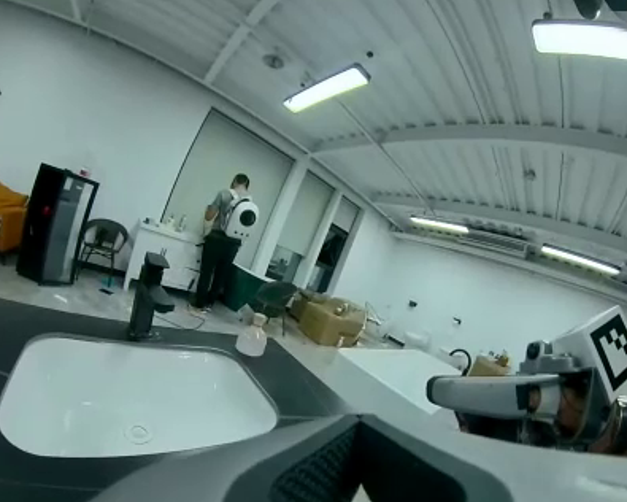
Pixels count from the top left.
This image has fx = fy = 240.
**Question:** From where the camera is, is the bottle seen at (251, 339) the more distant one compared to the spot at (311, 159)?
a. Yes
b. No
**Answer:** b

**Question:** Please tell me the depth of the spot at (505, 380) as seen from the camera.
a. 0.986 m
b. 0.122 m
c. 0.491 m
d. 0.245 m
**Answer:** b

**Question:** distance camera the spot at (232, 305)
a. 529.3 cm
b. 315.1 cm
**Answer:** b

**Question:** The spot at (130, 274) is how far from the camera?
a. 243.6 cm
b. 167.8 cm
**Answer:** a

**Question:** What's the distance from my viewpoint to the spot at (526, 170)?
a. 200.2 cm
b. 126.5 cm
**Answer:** a

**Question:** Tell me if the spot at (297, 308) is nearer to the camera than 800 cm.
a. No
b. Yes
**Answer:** b

